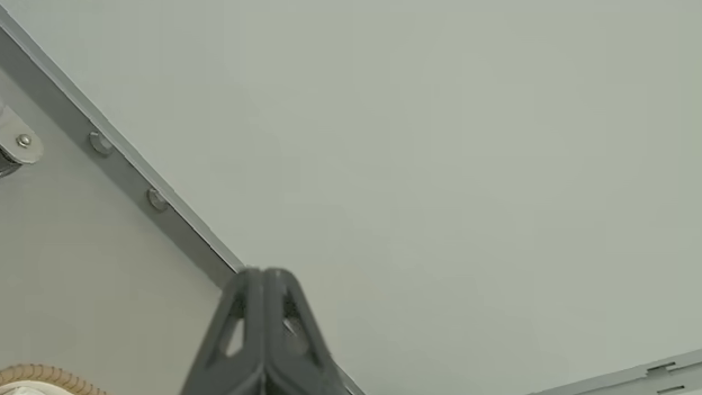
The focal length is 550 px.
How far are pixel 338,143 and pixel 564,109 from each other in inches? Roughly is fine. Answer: 9
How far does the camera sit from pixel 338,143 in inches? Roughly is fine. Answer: 25
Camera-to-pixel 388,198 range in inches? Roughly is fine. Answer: 27
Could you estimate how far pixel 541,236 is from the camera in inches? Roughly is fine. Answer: 27
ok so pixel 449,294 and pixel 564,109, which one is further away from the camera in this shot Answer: pixel 449,294
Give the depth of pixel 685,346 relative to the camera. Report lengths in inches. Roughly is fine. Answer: 31
